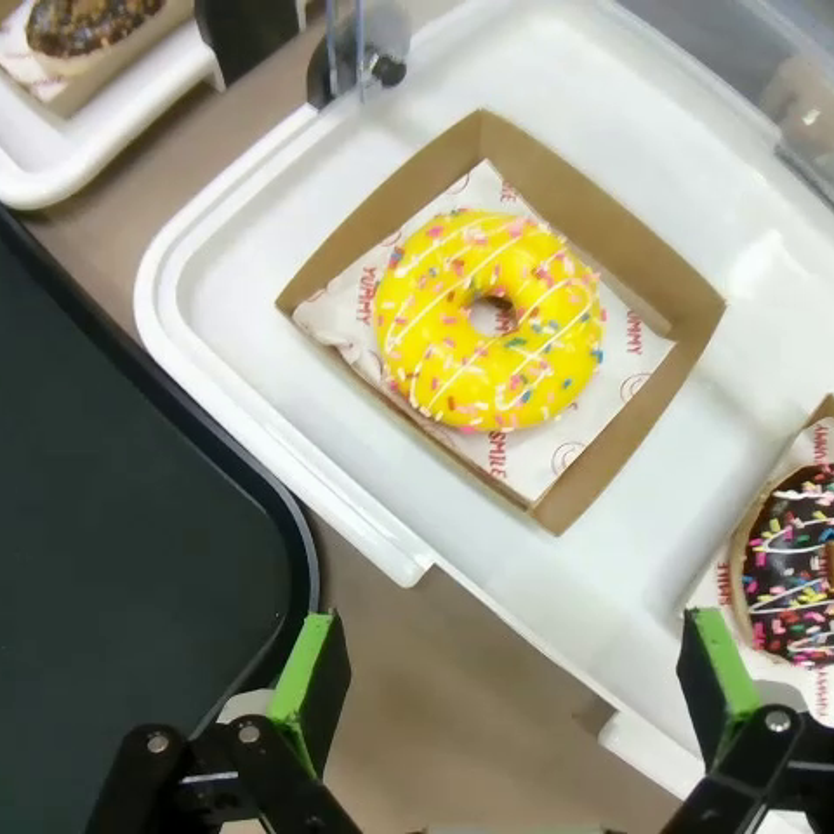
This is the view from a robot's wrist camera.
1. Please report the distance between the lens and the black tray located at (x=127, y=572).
233 millimetres
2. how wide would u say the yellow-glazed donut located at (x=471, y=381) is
87 millimetres
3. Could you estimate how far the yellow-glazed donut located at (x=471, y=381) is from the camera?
225 millimetres
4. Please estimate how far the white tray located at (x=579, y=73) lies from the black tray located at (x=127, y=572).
338 millimetres
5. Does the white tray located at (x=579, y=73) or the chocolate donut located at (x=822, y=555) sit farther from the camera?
the white tray
